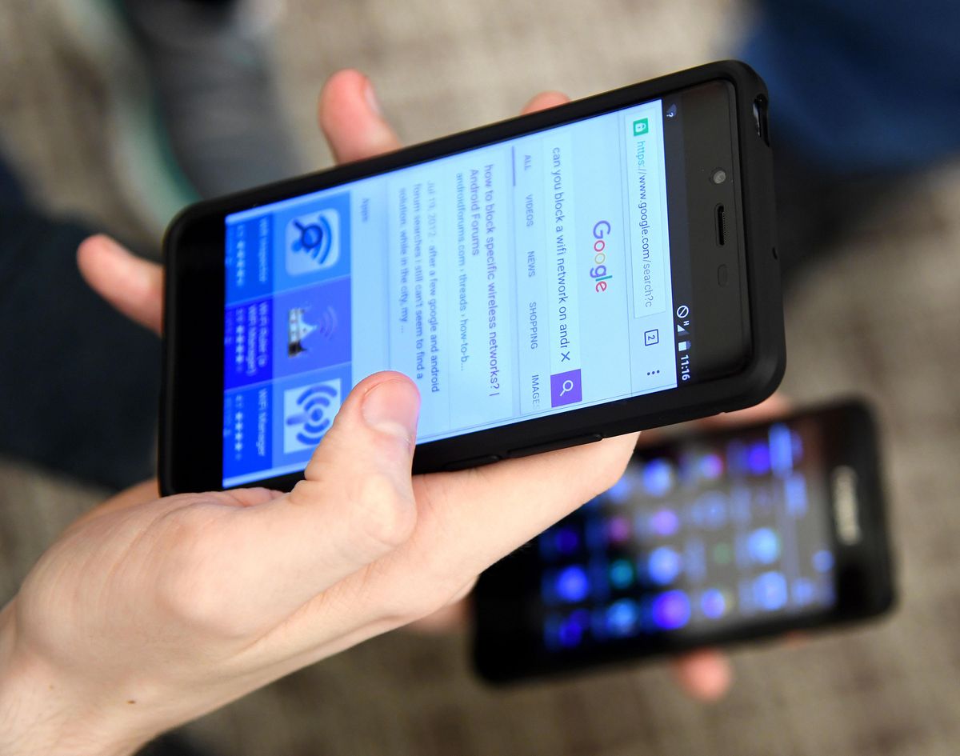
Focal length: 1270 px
Please tell me the depth of the smartphone at x=486, y=287 as seen from the camera.
30.1 cm

how far away is the black phone case at x=553, y=425 from the camera in this shot
28.5 cm

The phone side button at x=555, y=446 — depth?
28.5 cm

Is the spot at pixel x=177, y=589 more in the foreground than the spot at pixel x=888, y=38? (Y/N)
Y

What's the depth to the spot at pixel x=318, y=578?
25.7 cm

Is the camera more than 14 cm away from the spot at pixel x=400, y=577? (Y/N)
Y

